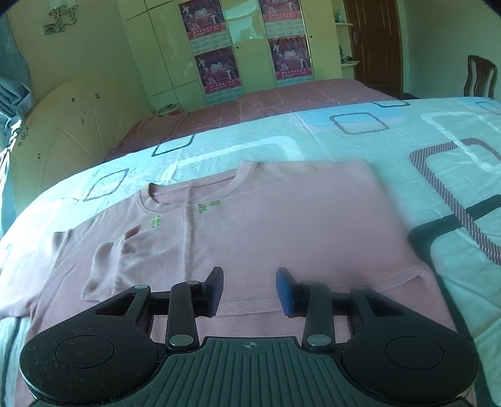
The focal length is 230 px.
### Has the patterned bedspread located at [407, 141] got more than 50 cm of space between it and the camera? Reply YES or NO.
NO.

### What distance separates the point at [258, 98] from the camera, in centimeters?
150.4 cm.

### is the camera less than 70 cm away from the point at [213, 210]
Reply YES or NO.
YES.

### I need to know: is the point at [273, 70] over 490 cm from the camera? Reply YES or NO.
NO.

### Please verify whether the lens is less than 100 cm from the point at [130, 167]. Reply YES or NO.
YES.

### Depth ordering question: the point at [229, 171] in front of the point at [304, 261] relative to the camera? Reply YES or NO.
NO.

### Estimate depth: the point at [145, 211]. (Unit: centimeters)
33.8 cm.

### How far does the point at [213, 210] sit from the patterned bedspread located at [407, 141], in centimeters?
35.3 cm.

